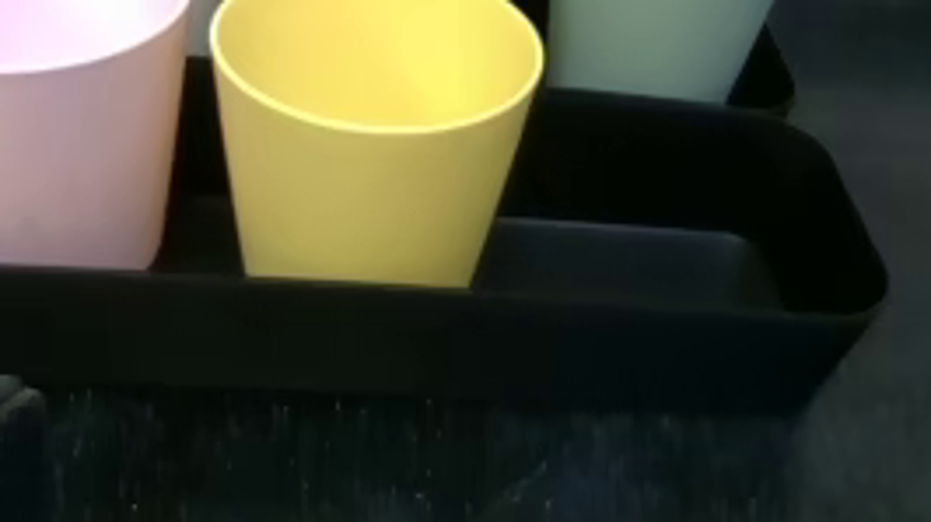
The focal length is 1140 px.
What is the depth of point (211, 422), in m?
0.271
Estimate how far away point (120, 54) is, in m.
0.240
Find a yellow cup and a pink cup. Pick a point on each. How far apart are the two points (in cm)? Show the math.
Yellow cup: at (372, 50), depth ≈ 29.1 cm
Pink cup: at (8, 8), depth ≈ 28.0 cm
Gap in the image plane ≈ 9.0 cm
Depth gap = 29.1 − 28.0 = 1.1 cm
Distance = √(gap in the image plane² + depth gap²) = √(9.0² + 1.1²) = 9.1 cm
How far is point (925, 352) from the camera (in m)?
0.331
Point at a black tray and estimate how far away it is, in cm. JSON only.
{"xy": [708, 275], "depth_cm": 33.8}
